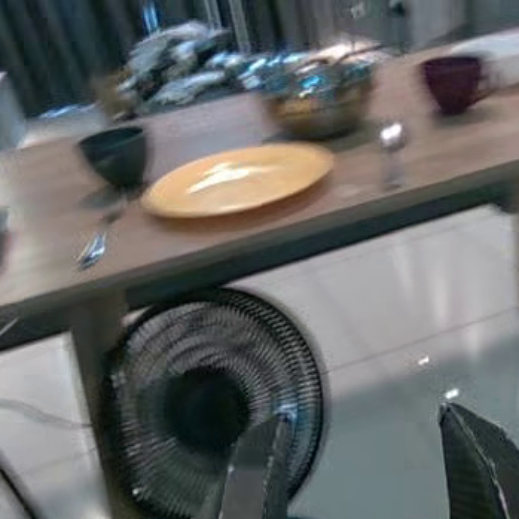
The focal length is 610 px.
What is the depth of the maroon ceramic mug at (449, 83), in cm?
74.8
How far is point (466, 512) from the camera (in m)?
0.088
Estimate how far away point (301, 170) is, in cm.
70.0
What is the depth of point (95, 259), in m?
0.643
